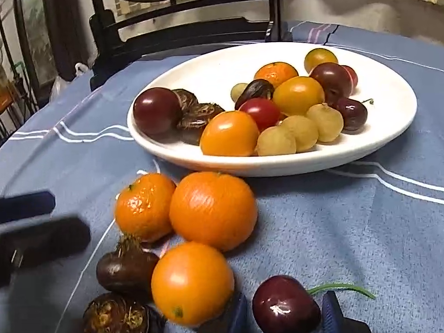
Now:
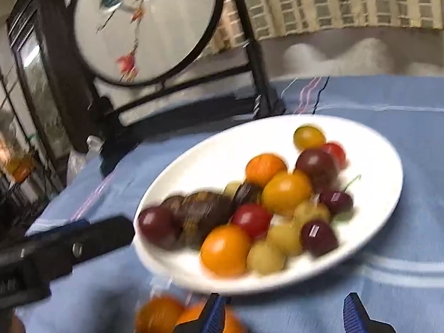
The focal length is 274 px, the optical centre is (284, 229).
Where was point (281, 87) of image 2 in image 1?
[290, 24]
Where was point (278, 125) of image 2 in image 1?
[290, 46]
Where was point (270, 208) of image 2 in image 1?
[280, 106]
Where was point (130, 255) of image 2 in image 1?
[114, 151]
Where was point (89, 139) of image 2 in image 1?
[77, 65]
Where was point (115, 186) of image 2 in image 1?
[105, 94]
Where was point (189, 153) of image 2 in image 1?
[194, 60]
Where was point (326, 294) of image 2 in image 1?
[336, 192]
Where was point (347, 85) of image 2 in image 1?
[357, 34]
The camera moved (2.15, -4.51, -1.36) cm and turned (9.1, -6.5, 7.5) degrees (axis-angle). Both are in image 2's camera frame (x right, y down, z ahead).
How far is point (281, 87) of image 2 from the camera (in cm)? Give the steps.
In image 1: (290, 24)
Lens distortion: too large to triangulate
Estimated depth ~ 51.6 cm
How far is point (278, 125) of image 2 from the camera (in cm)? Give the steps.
In image 1: (290, 46)
Lens distortion: too large to triangulate
Estimated depth ~ 32.8 cm
